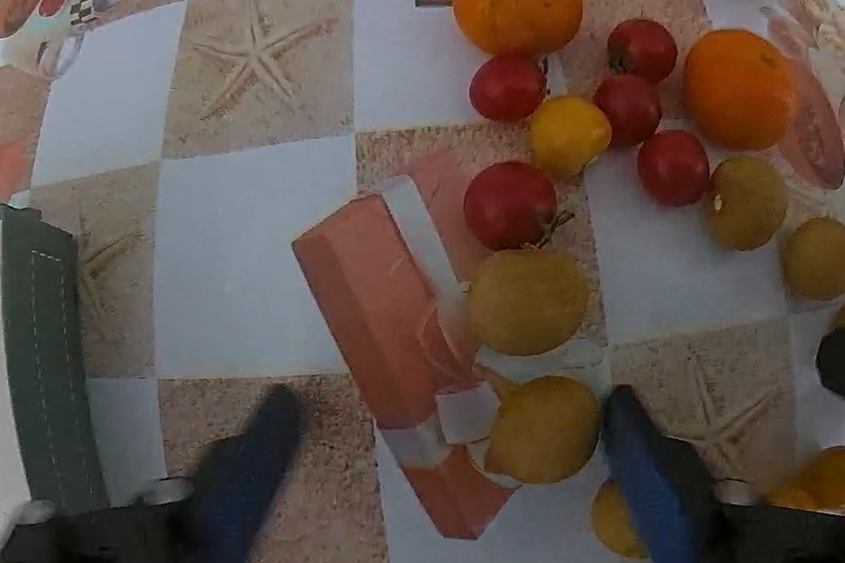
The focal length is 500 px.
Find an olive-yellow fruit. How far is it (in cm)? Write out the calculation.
Pixel: (528, 299)
Edge pixels: (467, 304), (587, 300)
Size in pixels = sqrt((587 - 467)^2 + (304 - 300)^2) = 120 px
True size ≈ 2.8 cm
Distance from the camera = focal length * true size / size in pixels = 500 * 2.8 / 120 = 11.7 cm
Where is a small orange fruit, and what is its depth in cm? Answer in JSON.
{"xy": [739, 87], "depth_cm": 11.6}
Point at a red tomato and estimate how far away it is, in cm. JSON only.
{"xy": [672, 160], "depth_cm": 12.2}
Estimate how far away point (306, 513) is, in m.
0.118
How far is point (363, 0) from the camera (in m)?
0.148
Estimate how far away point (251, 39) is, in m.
0.144
